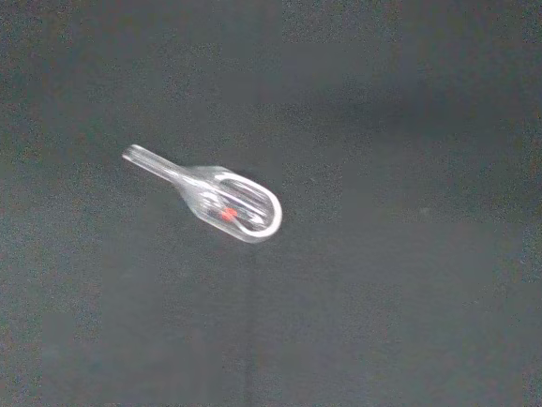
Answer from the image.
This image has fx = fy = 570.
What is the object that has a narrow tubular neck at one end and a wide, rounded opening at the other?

A weighing funnel

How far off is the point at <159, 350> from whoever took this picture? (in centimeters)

32.8

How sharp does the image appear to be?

The image appears somewhat soft and grainy, with little fine detail.

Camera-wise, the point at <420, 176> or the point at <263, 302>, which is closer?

point at <263, 302>

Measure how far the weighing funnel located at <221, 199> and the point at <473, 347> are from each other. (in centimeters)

18.3

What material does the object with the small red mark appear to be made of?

It appears to be made of clear glass.

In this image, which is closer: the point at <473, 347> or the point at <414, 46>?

point at <473, 347>

